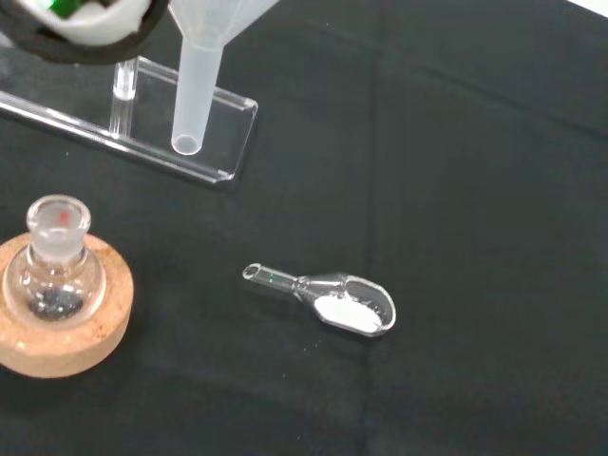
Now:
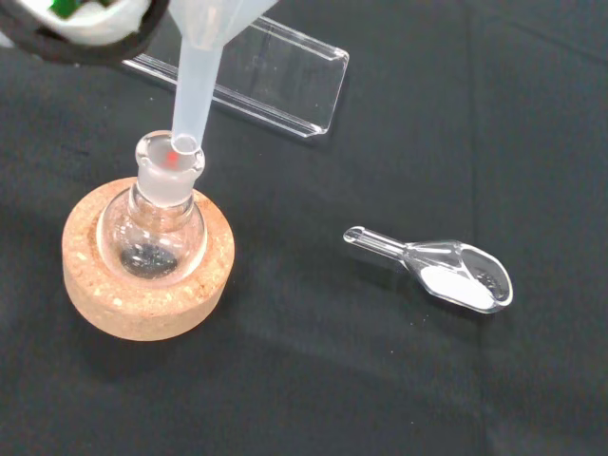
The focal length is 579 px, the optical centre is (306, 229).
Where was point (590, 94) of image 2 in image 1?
[485, 129]
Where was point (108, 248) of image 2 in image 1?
[13, 297]
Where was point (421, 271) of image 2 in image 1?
[315, 301]
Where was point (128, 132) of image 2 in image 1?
[43, 186]
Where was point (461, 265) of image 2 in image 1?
[346, 296]
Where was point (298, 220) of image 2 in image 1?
[202, 260]
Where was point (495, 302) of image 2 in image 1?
[380, 326]
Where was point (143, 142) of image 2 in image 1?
[32, 209]
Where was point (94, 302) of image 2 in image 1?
[0, 346]
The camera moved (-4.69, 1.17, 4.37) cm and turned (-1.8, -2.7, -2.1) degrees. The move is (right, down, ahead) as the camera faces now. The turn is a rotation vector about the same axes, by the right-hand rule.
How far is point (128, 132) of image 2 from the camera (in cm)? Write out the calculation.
In image 1: (43, 186)
Lens distortion: small
Corrected for the turn = (43, 186) rotated by (1.8, 2.7, 2.1) degrees = (77, 160)
Shift in x = 77 - 128 = -51 px
Pixels from centre = 77 - 306 = -229 px
Depth = (focal length · move right - pixels from centre · move ahead) / shift = (579 · (-4.69) - (-229) · 4.37) / (-51) = (-2715.51 - (-1000.73)) / (-51) = -1714.78 / (-51) = 33.6 cm
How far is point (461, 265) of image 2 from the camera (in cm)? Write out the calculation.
In image 1: (346, 296)
Lens distortion: small
Corrected for the turn = (346, 296) rotated by (1.8, 2.7, 2.1) degrees = (371, 280)
Shift in x = 371 - 461 = -90 px
Pixels from centre = 371 - 306 = 65 px
Depth = (focal length · move right - pixels from centre · move ahead) / shift = (579 · (-4.69) - 65 · 4.37) / (-90) = (-2715.51 - 284.05) / (-90) = -2999.56 / (-90) = 33.3 cm
